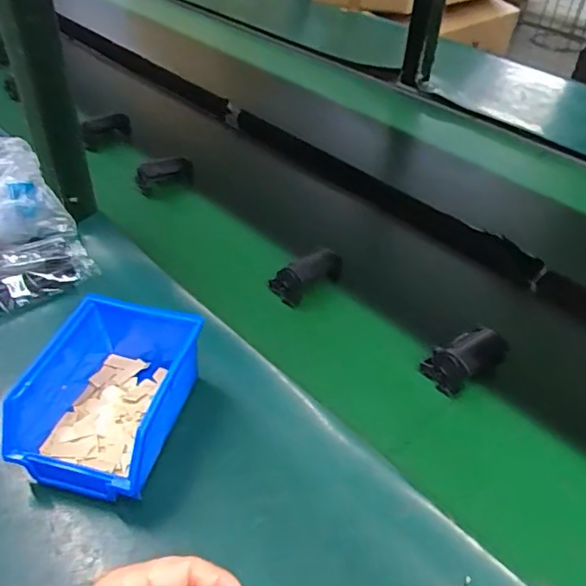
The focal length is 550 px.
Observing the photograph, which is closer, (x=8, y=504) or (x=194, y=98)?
(x=8, y=504)

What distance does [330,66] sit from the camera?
1.125 m

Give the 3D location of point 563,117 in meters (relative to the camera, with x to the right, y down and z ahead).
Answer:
(0.494, -0.319, 0.989)

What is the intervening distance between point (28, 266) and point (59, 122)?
0.164m

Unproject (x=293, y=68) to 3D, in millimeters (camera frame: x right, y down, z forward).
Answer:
(2, -461, 1124)

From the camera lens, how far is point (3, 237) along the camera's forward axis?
2.018ft

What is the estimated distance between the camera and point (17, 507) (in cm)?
42.6

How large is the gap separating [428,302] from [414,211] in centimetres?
15.4

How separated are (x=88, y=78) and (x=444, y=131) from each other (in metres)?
0.698

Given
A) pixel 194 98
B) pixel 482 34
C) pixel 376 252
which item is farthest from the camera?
pixel 482 34

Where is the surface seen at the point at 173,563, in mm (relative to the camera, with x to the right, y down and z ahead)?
(-64, 145, 305)

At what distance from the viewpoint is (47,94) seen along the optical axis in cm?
58.9

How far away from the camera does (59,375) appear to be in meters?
0.472

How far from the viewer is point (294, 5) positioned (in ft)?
4.886

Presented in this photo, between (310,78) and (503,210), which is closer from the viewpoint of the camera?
(503,210)

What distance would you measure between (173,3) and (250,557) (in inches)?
54.62

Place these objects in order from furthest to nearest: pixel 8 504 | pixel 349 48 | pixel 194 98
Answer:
pixel 349 48 → pixel 194 98 → pixel 8 504

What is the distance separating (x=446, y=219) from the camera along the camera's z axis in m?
0.728

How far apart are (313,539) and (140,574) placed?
0.147 m

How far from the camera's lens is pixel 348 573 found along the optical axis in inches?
15.32

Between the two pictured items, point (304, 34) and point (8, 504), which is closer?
point (8, 504)

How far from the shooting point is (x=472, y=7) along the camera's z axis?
1.504 m

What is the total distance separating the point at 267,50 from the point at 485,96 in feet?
1.543
